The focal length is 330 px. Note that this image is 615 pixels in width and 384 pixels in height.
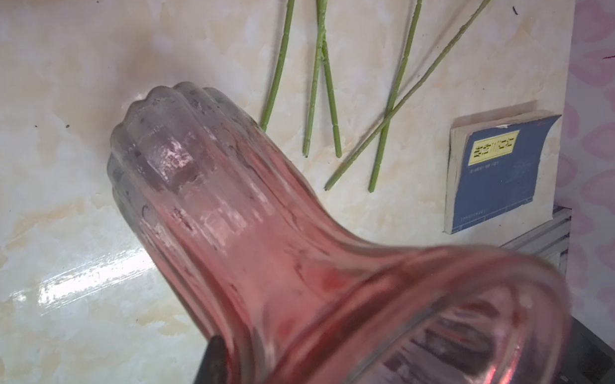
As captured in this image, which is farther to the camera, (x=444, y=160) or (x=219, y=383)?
(x=444, y=160)

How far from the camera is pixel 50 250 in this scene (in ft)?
0.717

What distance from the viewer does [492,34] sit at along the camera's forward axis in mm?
459

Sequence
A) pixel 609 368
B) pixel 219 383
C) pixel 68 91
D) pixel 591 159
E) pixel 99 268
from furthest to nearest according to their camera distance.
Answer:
pixel 591 159, pixel 609 368, pixel 99 268, pixel 68 91, pixel 219 383

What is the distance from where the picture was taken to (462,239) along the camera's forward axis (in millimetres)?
520

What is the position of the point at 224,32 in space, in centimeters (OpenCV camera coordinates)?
(-6.9, -12.3, 25.9)

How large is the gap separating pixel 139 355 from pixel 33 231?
0.137 metres

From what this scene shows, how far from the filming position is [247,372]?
89 millimetres

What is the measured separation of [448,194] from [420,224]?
5.4cm

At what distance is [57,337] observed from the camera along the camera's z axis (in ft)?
0.773

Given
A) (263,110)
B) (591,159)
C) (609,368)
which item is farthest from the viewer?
(591,159)

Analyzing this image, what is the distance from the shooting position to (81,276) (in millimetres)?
236

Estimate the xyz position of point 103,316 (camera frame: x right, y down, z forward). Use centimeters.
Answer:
(-16.7, 9.6, 25.3)

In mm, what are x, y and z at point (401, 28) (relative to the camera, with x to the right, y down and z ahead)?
(94, -162, 369)

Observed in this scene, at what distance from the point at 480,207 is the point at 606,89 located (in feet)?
0.953

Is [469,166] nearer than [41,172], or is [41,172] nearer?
[41,172]

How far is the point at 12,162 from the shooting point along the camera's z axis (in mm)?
192

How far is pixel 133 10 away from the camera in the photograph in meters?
0.215

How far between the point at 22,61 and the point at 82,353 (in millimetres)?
215

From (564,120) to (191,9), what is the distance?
65.6 centimetres

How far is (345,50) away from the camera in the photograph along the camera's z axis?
0.334 m

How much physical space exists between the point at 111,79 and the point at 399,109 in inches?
11.57

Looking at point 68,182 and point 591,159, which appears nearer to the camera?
point 68,182
